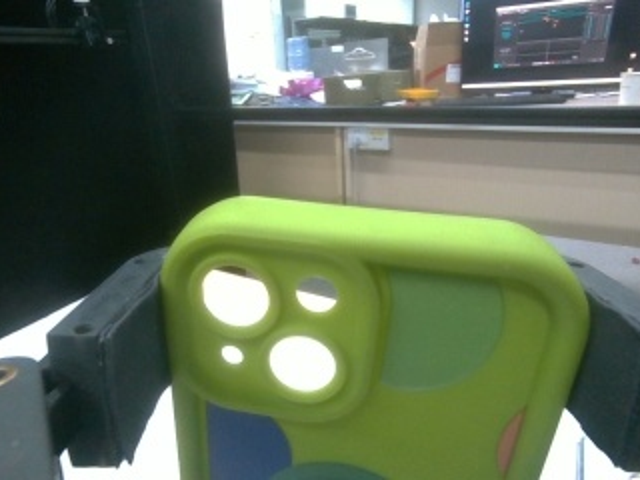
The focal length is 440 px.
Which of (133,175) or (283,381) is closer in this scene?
(283,381)

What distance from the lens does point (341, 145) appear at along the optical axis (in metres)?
1.729

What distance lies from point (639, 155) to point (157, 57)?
58.62 inches

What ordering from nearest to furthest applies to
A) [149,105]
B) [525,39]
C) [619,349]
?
[619,349] < [149,105] < [525,39]

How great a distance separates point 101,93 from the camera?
4.376 ft

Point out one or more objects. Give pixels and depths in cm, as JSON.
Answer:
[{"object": "case", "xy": [445, 331], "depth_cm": 8.0}]

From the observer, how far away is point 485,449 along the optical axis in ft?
0.280

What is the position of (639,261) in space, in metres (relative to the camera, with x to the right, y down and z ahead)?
(1.309, 0.086, 1.802)

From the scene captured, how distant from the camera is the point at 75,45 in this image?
1240 millimetres

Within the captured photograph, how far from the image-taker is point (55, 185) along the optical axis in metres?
1.222

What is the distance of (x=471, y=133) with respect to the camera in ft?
4.864

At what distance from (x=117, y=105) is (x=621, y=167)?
5.151ft

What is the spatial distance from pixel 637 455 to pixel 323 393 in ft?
0.173

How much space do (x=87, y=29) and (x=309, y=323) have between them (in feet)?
4.920

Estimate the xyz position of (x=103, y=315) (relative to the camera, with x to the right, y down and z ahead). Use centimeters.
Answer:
(-3.5, 1.2, 7.0)

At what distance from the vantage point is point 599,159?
1325 mm

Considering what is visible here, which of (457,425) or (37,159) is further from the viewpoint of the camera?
(37,159)

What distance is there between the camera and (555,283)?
0.074m
